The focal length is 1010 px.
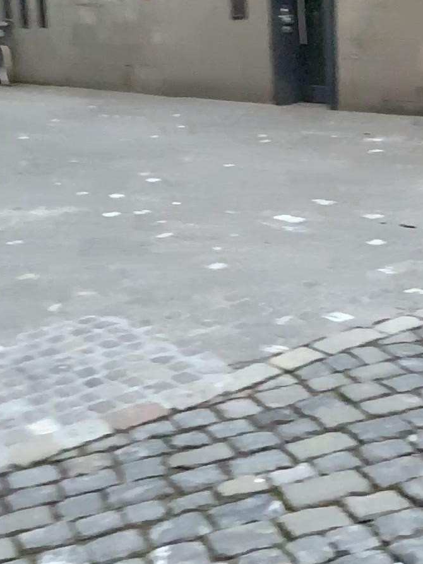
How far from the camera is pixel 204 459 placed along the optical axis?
3.05 meters

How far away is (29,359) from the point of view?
157 inches

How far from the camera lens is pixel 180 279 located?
4.84 meters

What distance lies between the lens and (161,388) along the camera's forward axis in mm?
3597

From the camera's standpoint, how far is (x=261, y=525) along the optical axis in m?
2.63

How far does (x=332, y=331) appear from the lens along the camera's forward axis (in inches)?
158

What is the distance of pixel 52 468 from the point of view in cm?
310
